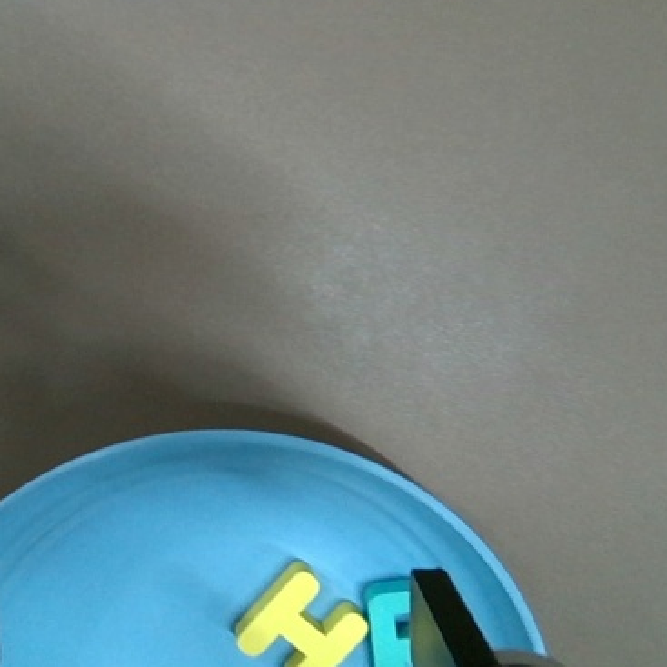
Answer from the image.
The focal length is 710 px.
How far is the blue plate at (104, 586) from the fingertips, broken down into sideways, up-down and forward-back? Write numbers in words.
Thirty-four millimetres left, then twenty-six millimetres down, then forty-eight millimetres forward
